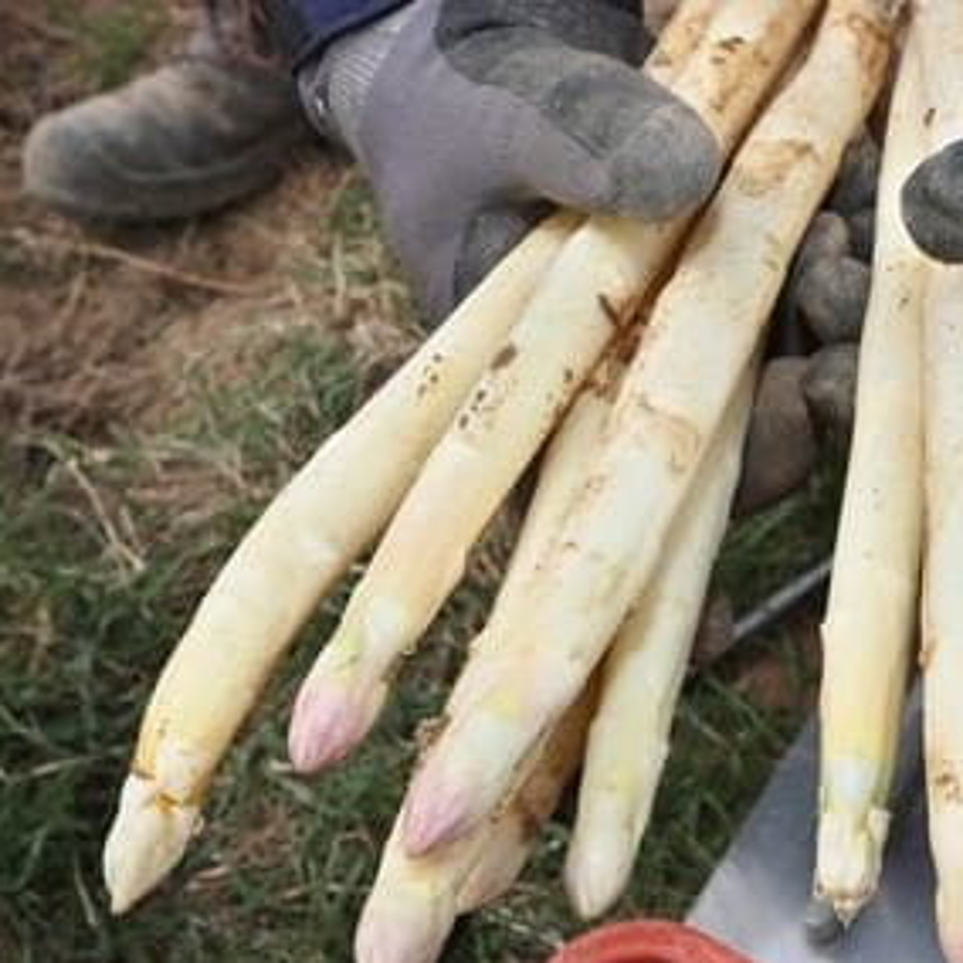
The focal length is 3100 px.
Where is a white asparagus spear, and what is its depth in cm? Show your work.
Location: (876, 540)
Edge pixels: (842, 913), (910, 38)
Size in the image = √((910 − 842)² + (913 − 38)²) = 878 px
True size ≈ 21.9 cm
Distance from the camera = focal length × true size / size in the image = 3100 × 21.9 / 878 = 77.3 cm
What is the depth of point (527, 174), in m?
0.805
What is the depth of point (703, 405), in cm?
79.0
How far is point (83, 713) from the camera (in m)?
1.138
